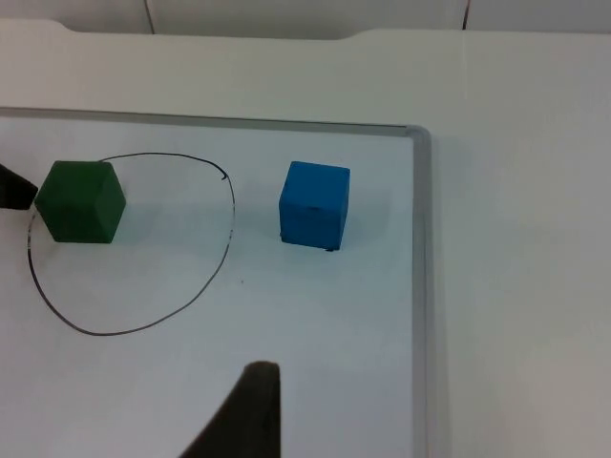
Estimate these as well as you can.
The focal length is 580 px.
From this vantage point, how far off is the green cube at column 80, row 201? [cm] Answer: About 45.4 cm.
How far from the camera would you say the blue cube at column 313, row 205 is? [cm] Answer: It's about 44.5 cm away.
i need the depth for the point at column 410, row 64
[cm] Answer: Approximately 67.0 cm.
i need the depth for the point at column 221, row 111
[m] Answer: Estimated at 0.618 m.
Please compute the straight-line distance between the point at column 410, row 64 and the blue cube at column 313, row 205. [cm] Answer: It comes to 30.8 cm.
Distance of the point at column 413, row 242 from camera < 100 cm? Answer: yes
